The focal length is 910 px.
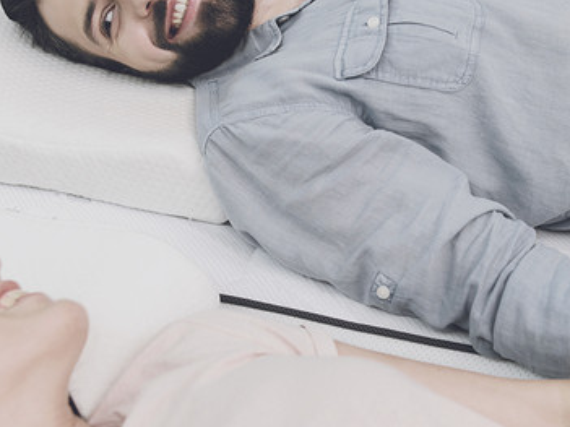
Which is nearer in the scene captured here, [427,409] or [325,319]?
[427,409]

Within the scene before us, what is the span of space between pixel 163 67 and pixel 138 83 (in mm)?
67

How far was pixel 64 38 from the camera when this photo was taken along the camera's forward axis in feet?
4.56

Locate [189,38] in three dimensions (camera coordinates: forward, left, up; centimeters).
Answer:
(132, 14, 25)

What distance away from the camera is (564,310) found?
3.33ft

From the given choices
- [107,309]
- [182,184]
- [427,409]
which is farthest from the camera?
[182,184]

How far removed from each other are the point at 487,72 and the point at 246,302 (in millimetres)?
442

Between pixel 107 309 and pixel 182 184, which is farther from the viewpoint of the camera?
pixel 182 184

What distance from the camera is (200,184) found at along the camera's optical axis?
4.19 feet

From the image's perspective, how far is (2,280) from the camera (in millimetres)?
1025

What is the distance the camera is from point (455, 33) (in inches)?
48.1

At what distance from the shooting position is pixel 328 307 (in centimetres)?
117

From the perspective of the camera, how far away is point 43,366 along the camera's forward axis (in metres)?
0.85

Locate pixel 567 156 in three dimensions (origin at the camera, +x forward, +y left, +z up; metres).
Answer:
(1.18, -0.37, 0.07)

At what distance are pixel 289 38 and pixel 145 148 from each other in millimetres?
271

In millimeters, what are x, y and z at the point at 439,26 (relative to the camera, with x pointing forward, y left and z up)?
(1224, -209, 252)

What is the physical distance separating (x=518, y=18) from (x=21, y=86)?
2.39 ft

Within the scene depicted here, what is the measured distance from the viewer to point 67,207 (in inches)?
52.5

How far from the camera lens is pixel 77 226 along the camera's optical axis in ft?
3.73

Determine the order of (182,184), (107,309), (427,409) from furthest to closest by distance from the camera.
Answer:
(182,184)
(107,309)
(427,409)

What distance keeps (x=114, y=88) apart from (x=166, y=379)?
0.65m

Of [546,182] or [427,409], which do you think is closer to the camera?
[427,409]

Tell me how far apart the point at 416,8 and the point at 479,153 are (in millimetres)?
219
